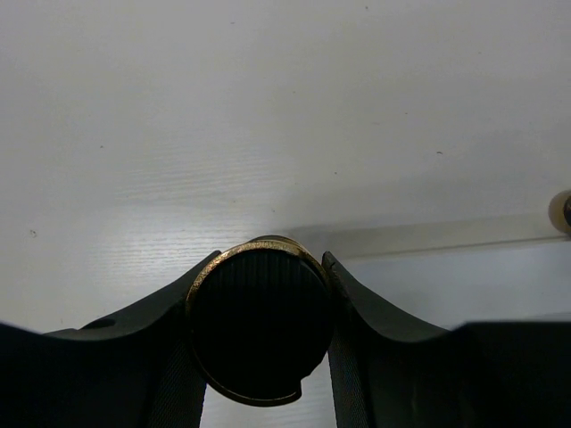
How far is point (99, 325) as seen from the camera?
0.241 ft

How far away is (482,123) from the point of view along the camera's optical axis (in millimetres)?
315

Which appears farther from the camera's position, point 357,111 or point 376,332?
point 357,111

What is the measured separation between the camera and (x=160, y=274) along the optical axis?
1.003 ft

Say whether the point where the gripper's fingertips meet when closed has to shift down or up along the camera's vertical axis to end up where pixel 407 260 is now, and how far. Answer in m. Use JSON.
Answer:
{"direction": "down", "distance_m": 0.021}

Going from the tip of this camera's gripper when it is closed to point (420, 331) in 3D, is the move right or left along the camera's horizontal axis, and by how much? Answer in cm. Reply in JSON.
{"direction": "right", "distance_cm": 3.3}

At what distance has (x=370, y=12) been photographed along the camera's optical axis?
0.32 metres

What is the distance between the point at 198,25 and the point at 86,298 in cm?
26.5

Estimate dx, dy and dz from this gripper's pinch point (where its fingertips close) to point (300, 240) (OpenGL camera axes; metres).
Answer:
(0.019, -0.003, -0.159)

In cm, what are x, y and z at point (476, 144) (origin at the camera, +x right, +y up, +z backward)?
(17.3, 6.6, -31.4)

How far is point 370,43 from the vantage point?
1.045 feet

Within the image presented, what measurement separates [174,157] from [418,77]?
23.3cm

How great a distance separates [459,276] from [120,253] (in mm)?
299

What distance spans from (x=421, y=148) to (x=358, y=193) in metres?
0.07

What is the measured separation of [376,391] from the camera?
0.06 m

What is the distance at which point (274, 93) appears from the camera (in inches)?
12.41

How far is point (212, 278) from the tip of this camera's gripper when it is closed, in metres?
0.05

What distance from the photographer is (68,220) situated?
307 mm

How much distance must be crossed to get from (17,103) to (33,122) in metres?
0.02

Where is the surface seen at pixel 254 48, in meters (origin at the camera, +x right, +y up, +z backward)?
(-0.028, 0.154, -0.317)

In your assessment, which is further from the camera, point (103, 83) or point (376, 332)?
point (103, 83)

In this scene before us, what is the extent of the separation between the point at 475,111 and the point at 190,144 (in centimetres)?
26.0

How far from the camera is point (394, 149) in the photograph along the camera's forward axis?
31.3cm

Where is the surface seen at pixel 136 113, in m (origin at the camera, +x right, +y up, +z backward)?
(-0.133, 0.093, -0.313)
